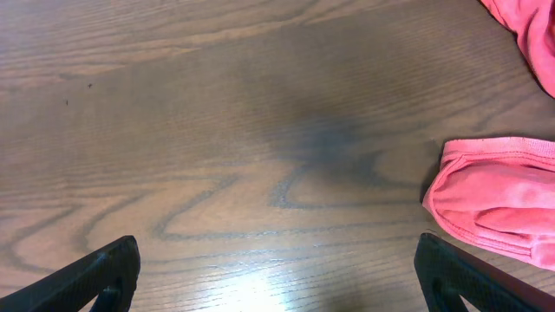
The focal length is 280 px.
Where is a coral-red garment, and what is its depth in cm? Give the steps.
Pixel: (490, 195)
Edges: (489, 139), (489, 250)
Span in pixels = 250 - 139 = 111 px
Real span ~ 10.7 cm
Distance = focal length * real span / span in pixels = 280 * 10.7 / 111 = 27.0 cm
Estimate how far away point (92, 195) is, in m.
0.34
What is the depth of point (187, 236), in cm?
30.7
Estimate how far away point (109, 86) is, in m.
0.37
